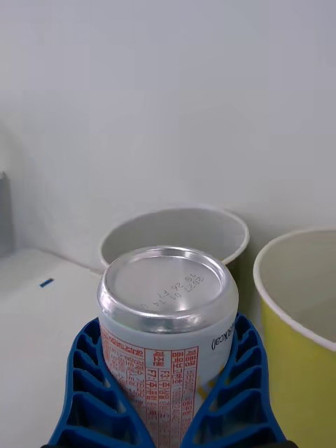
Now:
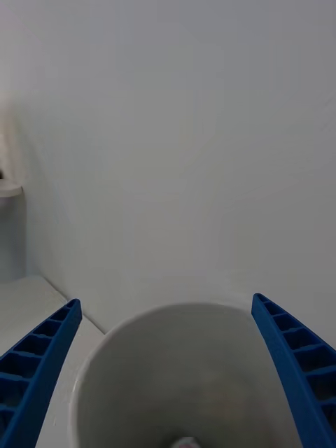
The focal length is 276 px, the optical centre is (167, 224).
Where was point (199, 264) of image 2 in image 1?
[161, 189]
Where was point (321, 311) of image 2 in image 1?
[232, 193]
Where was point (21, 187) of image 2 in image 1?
[3, 172]
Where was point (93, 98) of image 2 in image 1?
[65, 84]
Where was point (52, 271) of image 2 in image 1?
[45, 239]
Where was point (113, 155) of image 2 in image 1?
[88, 126]
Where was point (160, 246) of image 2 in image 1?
[133, 185]
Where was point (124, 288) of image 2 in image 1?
[111, 228]
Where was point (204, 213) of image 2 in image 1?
[158, 152]
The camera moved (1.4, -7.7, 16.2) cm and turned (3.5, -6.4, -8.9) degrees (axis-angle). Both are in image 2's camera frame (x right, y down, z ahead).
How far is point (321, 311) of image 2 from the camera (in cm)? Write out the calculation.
Match in image 1: (232, 193)
Lens distortion: small
Without the rotation = (232, 193) rotated by (-3.5, 6.4, 8.9) degrees = (268, 222)
Parallax in y = 222 - 311 = -89 px
Pixels from centre = 222 - 224 = -2 px
Depth = (focal length * move down - pixels from centre * move ahead) / parallax = (276 * (-7.7) - (-2) * 16.2) / (-89) = (-2125.2 - (-32.4)) / (-89) = -2092.8 / (-89) = 23.5 cm
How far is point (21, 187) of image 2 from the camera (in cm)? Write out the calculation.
Match in image 1: (3, 172)
Lens distortion: small
Without the rotation = (3, 172) rotated by (-3.5, 6.4, 8.9) degrees = (52, 171)
Parallax in x = 52 - 21 = 31 px
Pixels from centre = 52 - 167 = -115 px
Depth = (focal length * move right - pixels from centre * move ahead) / parallax = (276 * 1.4 - (-115) * 16.2) / 31 = (386.4 - (-1863)) / 31 = 2249.4 / 31 = 72.6 cm
